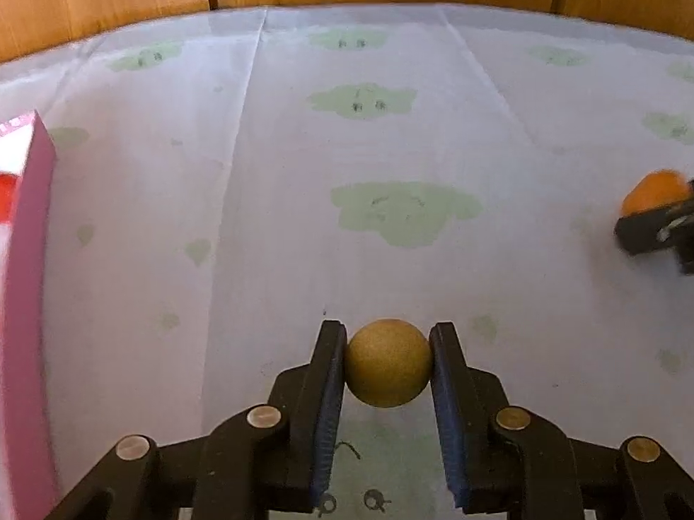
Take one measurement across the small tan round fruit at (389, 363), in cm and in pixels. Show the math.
Actual span ≈ 2.3 cm
Endpoints: (389, 318), (389, 408)
Span in the image = 408 - 318 = 90 px
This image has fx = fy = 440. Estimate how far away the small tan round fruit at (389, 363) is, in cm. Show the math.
Depth = focal length * actual span / span in the image = 440 * 2.3 / 90 = 11.2 cm
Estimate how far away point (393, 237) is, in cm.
18.5
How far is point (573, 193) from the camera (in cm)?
21.4
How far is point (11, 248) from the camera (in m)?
0.12
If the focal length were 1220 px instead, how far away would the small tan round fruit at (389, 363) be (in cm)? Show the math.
Depth = focal length * actual span / span in the image = 1220 * 2.3 / 90 = 31.2 cm
